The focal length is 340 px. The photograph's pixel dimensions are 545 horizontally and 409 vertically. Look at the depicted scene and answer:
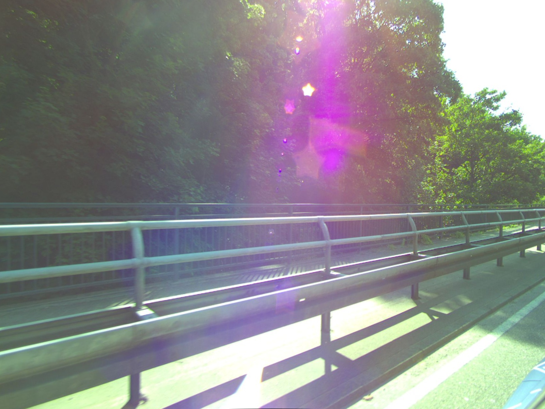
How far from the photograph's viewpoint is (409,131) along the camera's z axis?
2232 centimetres

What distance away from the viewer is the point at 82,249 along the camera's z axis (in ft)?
20.3

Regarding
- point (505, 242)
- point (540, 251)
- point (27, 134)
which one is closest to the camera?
point (505, 242)

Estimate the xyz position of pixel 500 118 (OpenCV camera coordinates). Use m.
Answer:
(20.00, -7.23, 29.49)

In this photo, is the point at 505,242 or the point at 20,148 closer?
the point at 505,242

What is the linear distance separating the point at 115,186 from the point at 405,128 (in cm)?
1553

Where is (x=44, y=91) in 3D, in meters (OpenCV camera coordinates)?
(-4.03, -1.91, 5.96)

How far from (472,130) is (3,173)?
106ft

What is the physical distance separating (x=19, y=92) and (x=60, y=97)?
958 mm

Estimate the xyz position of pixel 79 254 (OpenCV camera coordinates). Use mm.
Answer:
(-3503, 875, 6167)

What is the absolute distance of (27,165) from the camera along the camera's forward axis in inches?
270

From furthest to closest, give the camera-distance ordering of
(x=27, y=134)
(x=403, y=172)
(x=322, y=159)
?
(x=403, y=172), (x=322, y=159), (x=27, y=134)

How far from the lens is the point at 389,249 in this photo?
865 centimetres

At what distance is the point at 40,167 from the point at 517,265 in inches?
410

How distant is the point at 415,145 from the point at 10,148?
65.7ft

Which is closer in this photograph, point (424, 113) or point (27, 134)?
point (27, 134)

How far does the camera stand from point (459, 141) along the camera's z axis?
27875mm

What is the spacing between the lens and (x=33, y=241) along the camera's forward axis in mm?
6615

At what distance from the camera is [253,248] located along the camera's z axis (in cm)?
1323

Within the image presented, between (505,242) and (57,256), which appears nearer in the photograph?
(57,256)

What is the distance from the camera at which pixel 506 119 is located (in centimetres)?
2976

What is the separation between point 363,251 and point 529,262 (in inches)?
146

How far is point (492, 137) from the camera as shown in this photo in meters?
26.6
